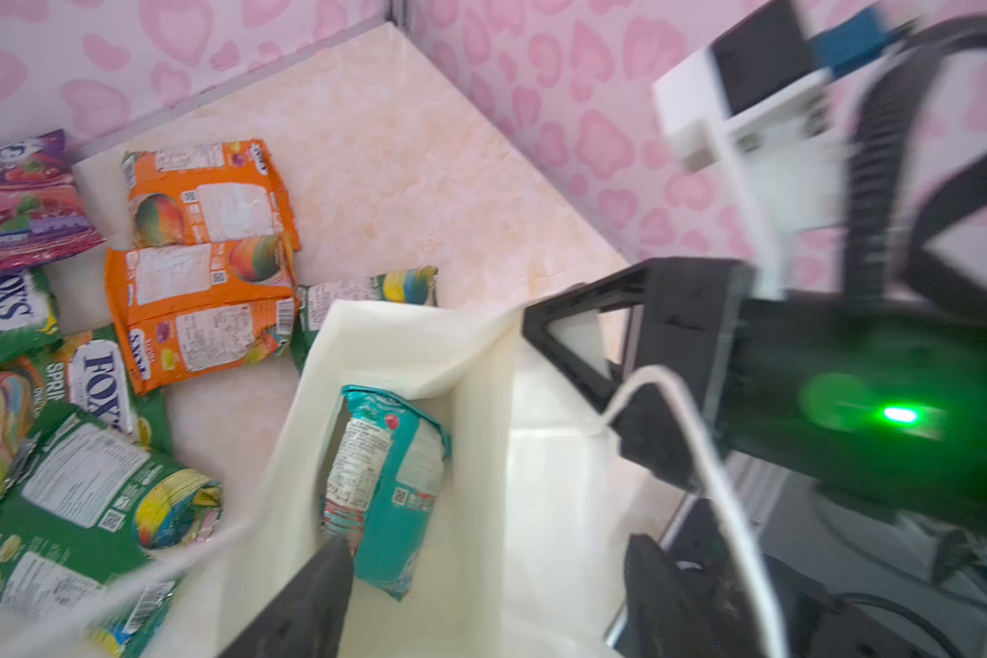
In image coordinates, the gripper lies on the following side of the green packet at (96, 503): right.
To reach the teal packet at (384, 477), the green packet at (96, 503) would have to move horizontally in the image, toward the right.
